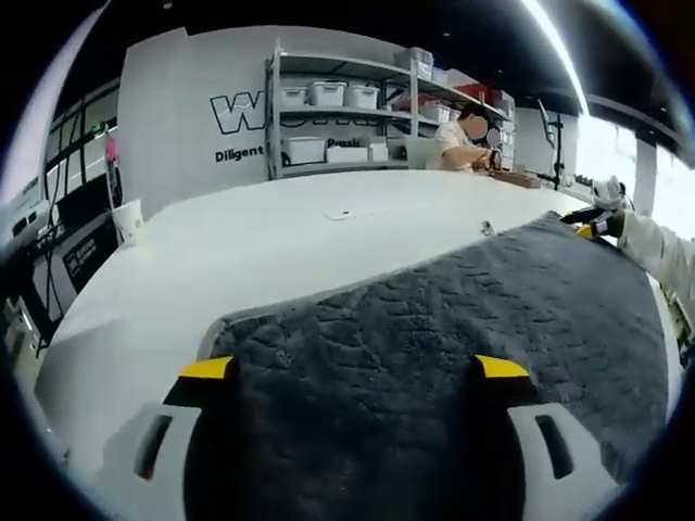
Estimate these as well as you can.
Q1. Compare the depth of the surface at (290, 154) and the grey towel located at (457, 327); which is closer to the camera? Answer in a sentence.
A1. The nearer to the camera, of the surface at (290, 154) and the grey towel located at (457, 327), is the grey towel located at (457, 327).

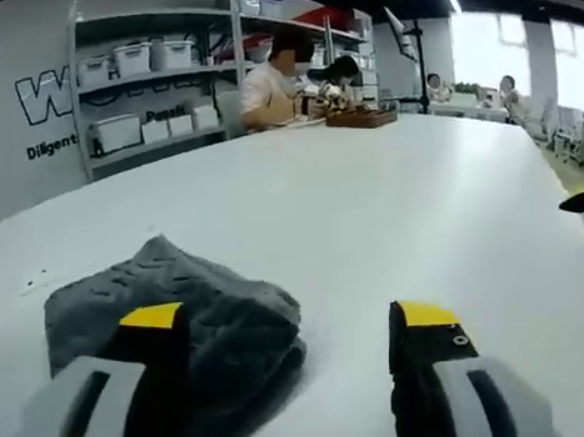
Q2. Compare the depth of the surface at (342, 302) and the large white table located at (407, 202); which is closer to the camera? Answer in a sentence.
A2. The nearer to the camera, of the surface at (342, 302) and the large white table located at (407, 202), is the surface at (342, 302).

